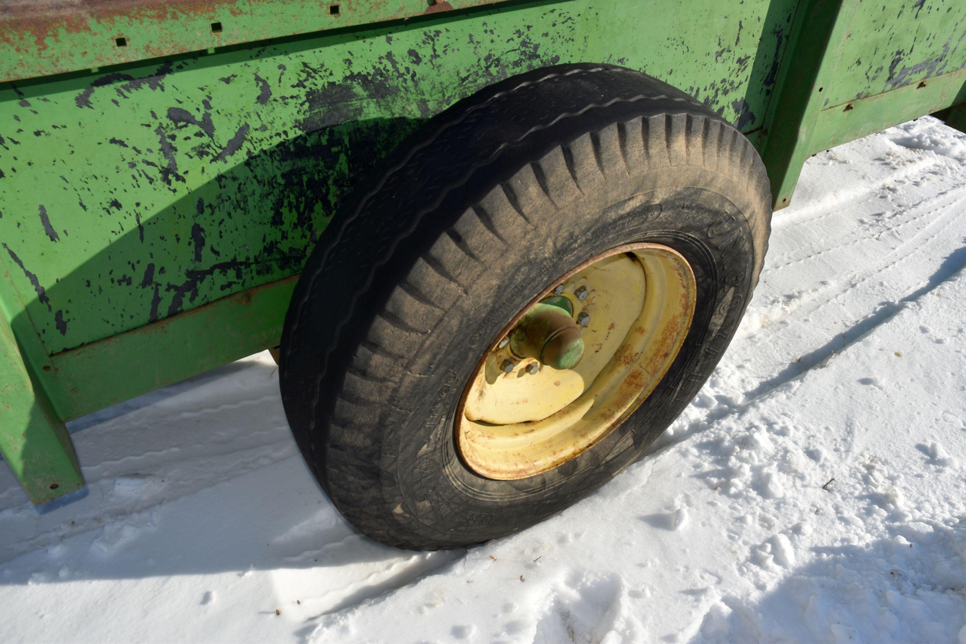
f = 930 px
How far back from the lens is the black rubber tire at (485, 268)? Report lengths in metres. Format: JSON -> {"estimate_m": 1.14}
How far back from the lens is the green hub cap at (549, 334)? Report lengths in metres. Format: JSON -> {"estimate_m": 1.35}
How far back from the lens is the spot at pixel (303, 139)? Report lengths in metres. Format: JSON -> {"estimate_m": 1.20}
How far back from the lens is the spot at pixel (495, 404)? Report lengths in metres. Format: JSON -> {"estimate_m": 1.48}
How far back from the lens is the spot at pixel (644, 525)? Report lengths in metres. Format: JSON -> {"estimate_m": 1.54}
